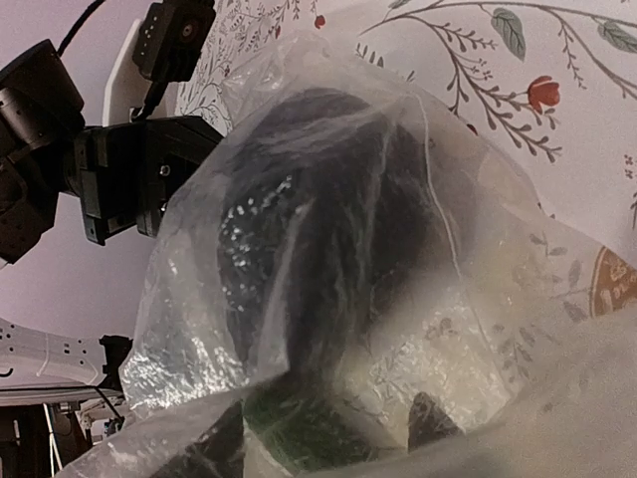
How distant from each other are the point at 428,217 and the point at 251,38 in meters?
0.240

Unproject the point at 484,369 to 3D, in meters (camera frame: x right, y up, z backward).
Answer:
(0.058, -0.047, -0.104)

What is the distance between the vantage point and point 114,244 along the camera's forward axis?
0.592 meters

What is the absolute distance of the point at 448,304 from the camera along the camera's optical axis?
11.4cm

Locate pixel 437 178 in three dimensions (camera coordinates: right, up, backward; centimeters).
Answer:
(4.1, 2.1, -11.4)

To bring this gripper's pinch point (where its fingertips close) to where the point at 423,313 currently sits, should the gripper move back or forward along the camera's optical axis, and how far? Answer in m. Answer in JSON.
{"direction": "forward", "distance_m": 0.025}

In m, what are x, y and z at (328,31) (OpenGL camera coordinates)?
(0.005, 0.118, -0.170)

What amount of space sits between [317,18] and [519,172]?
156mm

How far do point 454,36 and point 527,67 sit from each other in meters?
0.034

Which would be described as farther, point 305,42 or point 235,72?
point 235,72

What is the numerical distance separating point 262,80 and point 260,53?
3.0cm

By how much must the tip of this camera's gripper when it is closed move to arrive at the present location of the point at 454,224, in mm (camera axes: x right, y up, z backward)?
(45, 57, -18)

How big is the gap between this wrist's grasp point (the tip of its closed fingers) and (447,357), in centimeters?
5.1

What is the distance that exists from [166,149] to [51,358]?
1.287 ft

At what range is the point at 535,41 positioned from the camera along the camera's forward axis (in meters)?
0.082

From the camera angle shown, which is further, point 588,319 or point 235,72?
point 235,72

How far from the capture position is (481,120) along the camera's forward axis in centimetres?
10.4

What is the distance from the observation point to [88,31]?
0.417 meters

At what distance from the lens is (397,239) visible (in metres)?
0.113

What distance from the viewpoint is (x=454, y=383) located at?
11.3cm

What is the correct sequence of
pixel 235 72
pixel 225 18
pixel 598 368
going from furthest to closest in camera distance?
pixel 225 18
pixel 235 72
pixel 598 368

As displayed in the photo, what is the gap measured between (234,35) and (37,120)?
21.1cm

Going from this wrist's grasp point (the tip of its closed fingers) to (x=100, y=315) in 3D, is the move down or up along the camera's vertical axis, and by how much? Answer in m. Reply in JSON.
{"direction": "down", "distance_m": 0.119}

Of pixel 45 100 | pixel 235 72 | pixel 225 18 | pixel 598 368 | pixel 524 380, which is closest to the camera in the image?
pixel 598 368

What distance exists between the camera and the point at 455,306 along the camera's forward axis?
11.2 cm

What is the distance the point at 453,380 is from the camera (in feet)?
0.372

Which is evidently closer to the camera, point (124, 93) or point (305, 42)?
point (124, 93)
